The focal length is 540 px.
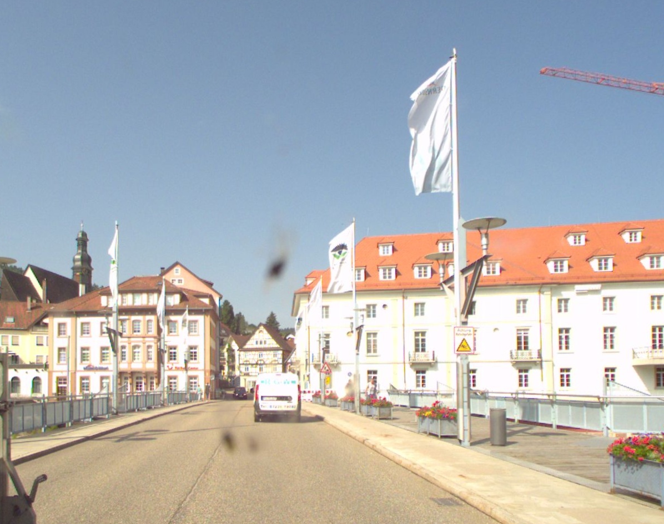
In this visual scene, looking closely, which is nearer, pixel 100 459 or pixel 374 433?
pixel 100 459

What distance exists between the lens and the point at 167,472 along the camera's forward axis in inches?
301

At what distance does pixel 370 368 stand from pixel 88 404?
119 ft

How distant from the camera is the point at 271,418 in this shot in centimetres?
2057

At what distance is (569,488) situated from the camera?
6.91 m

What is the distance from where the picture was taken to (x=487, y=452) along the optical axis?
10.3m

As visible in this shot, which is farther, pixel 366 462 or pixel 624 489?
pixel 366 462

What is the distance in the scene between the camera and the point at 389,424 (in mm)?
16690

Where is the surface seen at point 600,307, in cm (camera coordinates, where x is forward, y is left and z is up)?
(5268, -2331, -442)

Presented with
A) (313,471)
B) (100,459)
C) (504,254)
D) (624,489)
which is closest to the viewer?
(624,489)

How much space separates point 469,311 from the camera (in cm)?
5672

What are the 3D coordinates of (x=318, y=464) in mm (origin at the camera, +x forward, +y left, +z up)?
(9035, 237, -3458)

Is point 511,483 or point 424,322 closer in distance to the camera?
point 511,483

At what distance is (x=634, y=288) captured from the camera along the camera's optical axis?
52.9 m

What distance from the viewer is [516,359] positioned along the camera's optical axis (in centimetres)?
5082

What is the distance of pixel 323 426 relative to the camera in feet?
56.0

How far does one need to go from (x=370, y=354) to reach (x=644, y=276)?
24223 millimetres

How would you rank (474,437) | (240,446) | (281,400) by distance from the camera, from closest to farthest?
(240,446) < (474,437) < (281,400)

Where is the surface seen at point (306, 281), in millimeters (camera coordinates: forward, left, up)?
(60211, 3123, -2183)

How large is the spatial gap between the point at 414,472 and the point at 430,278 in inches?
1850

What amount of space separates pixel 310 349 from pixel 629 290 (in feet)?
93.1

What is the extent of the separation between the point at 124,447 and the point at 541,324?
47570 mm

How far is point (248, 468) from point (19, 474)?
530 centimetres
